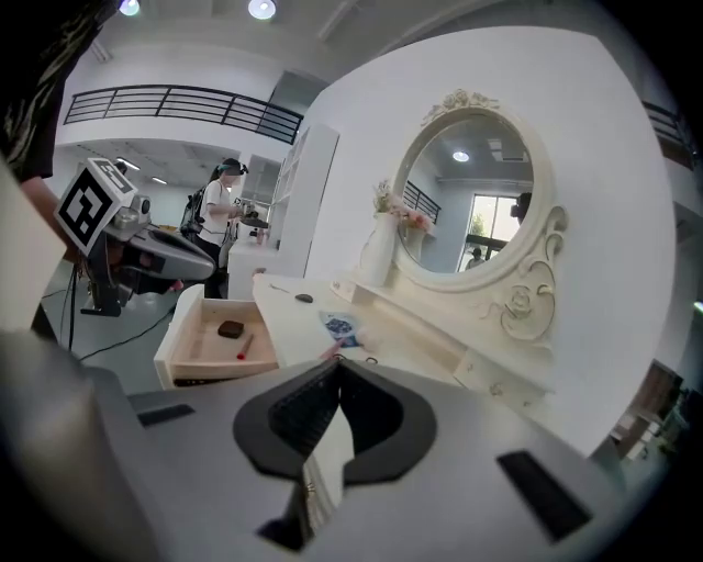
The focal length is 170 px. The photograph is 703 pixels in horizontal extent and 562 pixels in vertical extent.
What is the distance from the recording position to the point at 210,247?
4.196ft

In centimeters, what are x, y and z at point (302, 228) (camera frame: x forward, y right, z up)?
(125.3, -32.0, 40.8)

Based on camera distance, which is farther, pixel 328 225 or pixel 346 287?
pixel 328 225

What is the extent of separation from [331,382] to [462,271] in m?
0.451

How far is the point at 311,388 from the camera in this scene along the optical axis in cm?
7.5

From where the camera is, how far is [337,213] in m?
1.002

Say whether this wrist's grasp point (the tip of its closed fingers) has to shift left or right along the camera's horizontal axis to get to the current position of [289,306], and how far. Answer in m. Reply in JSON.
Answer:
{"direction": "left", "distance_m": 0.143}

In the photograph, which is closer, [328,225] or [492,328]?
[492,328]

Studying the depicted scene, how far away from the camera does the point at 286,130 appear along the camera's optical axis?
2.582m

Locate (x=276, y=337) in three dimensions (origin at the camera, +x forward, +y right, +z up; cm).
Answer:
(30.3, -13.1, -11.2)

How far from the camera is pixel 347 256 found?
85.0cm

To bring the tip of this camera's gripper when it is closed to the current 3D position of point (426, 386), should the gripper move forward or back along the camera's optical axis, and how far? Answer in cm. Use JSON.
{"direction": "back", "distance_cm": 3.9}

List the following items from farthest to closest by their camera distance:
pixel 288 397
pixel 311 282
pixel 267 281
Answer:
pixel 311 282, pixel 267 281, pixel 288 397

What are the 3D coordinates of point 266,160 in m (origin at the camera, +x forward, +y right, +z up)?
(2.676, -1.513, 2.363)

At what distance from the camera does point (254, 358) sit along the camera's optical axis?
0.387 meters

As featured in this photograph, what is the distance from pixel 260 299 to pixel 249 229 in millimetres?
2325

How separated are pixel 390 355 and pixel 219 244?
5.581ft

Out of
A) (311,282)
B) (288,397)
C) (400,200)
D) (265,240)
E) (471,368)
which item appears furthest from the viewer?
(265,240)

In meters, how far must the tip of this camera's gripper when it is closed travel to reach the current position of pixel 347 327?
0.295

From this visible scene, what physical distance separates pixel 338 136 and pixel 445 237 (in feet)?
4.284

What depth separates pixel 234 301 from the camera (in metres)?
0.499

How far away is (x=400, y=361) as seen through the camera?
0.305 metres

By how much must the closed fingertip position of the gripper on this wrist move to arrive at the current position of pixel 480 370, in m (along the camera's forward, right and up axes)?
(0.124, 0.259, -0.112)

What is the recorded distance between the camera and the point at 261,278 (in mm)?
620

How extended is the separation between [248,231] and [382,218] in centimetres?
241.6

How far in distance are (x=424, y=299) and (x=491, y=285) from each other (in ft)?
0.624

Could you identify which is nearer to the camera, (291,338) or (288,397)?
(288,397)
